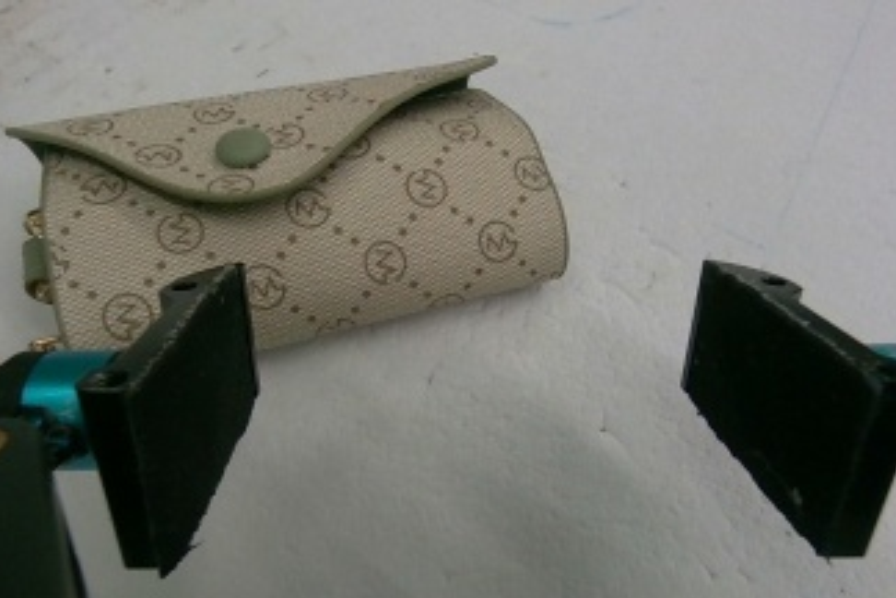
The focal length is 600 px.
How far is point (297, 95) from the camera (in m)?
0.129
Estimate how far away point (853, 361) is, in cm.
7.1
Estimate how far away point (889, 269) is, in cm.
15.2
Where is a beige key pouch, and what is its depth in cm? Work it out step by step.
Location: (363, 186)
Edges: (27, 254), (549, 177)
Apparent size = √((549 - 27)² + (254 - 177)²) = 528 px
Real size ≈ 10.8 cm
Distance from the camera = focal length × real size / apparent size = 600 × 10.8 / 528 = 12.3 cm
